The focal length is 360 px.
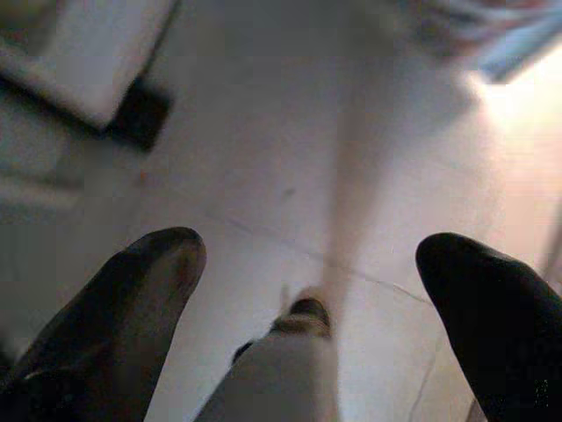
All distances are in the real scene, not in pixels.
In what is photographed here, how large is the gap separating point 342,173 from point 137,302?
0.549m

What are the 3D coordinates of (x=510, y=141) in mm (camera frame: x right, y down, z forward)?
(384, -111, 590)

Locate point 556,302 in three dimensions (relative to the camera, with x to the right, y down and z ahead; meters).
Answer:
(0.050, 0.017, 0.065)

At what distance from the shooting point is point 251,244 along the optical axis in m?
0.598

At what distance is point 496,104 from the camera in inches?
23.46

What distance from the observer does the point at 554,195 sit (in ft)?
1.913

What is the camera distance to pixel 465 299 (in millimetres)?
80

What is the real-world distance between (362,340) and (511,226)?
308mm

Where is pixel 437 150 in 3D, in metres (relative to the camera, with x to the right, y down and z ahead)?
(0.261, -0.094, 0.589)

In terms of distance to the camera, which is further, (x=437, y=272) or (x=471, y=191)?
(x=471, y=191)

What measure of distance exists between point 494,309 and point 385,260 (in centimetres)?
53.3

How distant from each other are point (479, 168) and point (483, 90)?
0.436ft

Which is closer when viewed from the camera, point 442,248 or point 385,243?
point 442,248

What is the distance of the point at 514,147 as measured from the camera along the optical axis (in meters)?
0.588

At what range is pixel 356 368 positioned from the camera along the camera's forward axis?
0.581 metres

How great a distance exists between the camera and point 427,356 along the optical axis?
0.577 metres

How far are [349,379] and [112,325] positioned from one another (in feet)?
1.956

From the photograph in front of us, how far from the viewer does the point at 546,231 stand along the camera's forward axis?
58.0 cm

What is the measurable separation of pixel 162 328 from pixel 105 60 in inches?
24.48

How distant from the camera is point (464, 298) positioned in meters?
0.081
